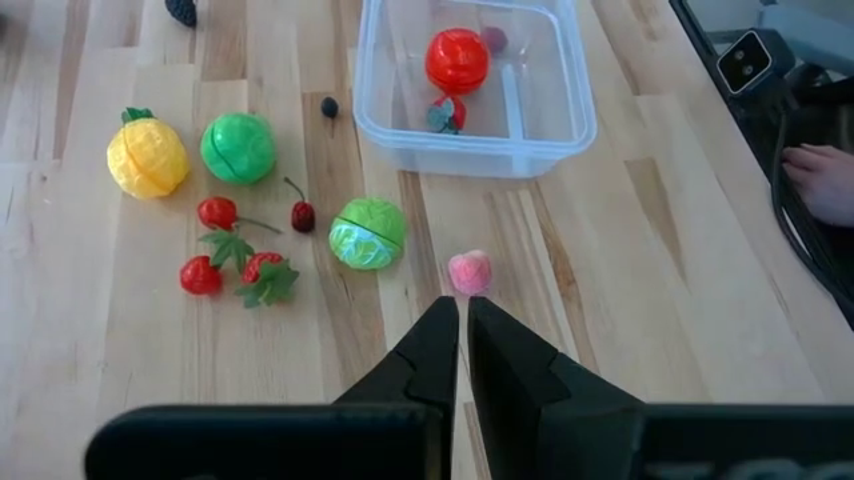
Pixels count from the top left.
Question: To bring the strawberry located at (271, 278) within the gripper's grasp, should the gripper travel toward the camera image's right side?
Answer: no

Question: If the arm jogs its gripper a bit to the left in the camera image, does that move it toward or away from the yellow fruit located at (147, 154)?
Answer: toward

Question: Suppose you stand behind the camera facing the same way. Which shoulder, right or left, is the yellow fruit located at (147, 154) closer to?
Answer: left

